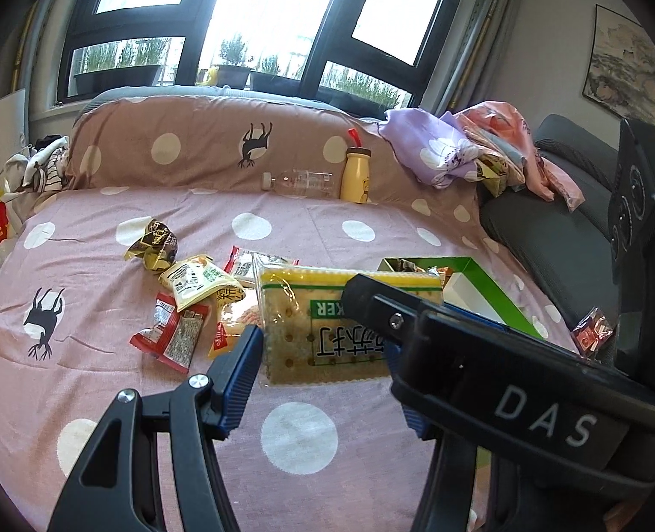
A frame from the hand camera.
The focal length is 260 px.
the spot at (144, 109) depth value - 371 mm.
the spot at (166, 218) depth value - 352 mm.
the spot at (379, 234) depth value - 504 mm.
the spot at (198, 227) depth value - 360 mm.
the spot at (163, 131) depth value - 411 mm.
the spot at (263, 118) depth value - 495 mm.
